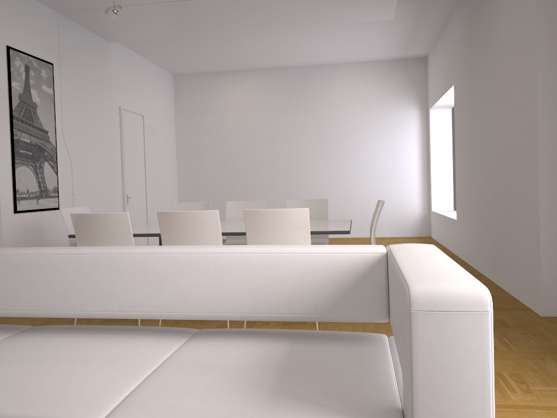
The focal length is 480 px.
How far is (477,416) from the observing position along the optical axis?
1.05 meters

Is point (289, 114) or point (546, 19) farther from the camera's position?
point (289, 114)

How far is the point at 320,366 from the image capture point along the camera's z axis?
1501 mm

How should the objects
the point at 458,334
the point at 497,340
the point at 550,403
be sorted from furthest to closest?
the point at 497,340 → the point at 550,403 → the point at 458,334

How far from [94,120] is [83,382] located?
597cm

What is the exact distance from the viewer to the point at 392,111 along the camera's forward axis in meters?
9.52

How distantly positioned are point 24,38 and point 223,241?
5.34m

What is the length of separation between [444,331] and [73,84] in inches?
249

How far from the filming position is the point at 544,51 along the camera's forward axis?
3725 mm

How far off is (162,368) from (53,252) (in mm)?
744

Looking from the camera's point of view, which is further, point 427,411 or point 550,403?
point 550,403

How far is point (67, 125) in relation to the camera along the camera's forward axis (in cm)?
614

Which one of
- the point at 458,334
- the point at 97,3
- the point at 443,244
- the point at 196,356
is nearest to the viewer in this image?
the point at 458,334

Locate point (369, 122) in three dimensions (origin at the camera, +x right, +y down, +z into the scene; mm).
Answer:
(1814, -1526, 9603)

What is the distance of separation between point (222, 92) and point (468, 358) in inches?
374

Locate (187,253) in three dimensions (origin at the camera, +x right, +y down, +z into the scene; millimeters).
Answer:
(-345, 207, 1837)

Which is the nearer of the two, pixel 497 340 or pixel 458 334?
pixel 458 334

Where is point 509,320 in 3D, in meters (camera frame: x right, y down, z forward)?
(1.78, 0.93, 3.71)

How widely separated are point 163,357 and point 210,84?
9026 mm

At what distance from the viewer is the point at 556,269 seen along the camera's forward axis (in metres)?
3.76

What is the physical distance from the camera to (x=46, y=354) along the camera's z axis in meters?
1.67

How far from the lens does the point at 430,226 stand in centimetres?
946

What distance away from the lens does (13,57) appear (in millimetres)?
5169
